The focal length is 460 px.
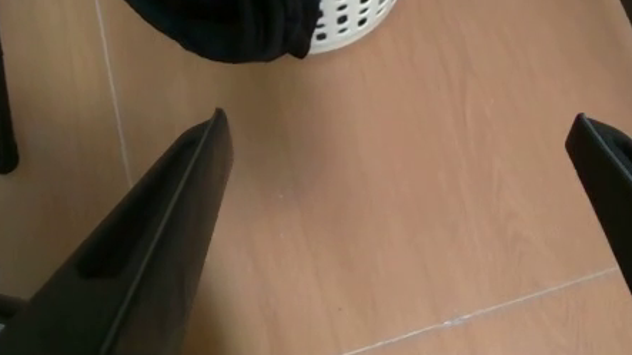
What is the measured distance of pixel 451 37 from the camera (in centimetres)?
71.2

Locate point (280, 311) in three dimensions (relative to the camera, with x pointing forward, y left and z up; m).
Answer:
(0.668, 0.047, -0.187)

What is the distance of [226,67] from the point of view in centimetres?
73.6

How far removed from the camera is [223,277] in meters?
0.683

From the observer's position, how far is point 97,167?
728 millimetres

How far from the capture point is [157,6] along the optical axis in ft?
1.550

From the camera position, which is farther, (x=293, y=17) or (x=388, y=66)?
(x=388, y=66)

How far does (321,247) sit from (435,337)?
0.203 m

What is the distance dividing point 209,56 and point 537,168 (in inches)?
19.30

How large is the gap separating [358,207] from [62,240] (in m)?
0.433

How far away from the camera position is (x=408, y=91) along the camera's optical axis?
2.309ft

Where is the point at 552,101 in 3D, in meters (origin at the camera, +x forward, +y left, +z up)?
(0.680, -0.371, 0.118)

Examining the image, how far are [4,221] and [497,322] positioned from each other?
2.387 ft

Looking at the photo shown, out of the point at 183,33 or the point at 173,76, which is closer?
the point at 183,33

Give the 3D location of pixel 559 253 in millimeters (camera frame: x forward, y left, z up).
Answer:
(643, -356, -111)

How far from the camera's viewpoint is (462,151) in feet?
2.233

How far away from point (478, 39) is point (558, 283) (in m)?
0.392

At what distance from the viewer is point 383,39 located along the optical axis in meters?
0.721

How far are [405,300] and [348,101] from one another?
30.6 cm

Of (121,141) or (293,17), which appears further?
(121,141)

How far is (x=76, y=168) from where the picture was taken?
0.731m
